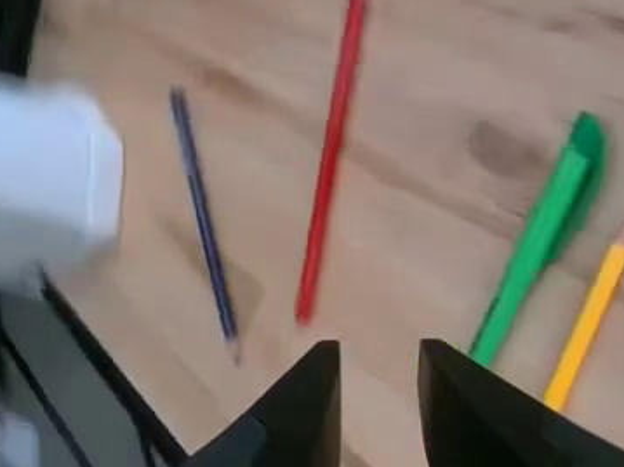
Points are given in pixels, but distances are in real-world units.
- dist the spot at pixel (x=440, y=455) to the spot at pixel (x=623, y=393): 14 cm
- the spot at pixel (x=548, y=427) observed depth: 7 cm
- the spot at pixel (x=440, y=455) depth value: 9 cm
